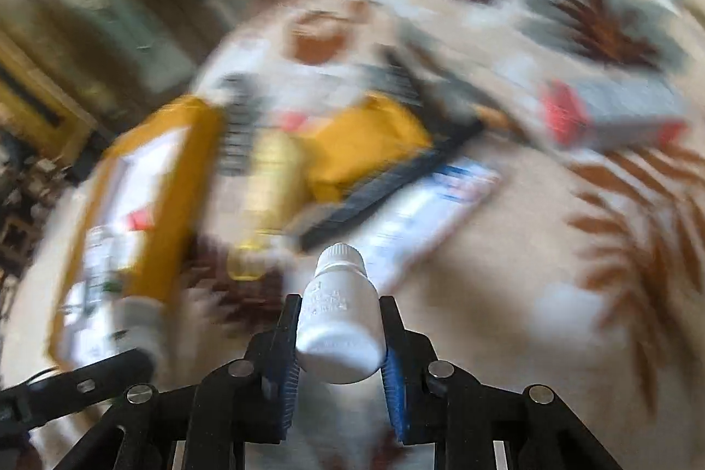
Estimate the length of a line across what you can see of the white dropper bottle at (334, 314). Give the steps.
True span ≈ 2.4 cm
Edge pixels: (298, 320), (379, 307)
Span in pixels = √((379 - 298)² + (320 - 307)²) = 82 px
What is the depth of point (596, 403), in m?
0.10
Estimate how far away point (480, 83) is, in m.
0.19
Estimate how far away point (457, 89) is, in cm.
22.0
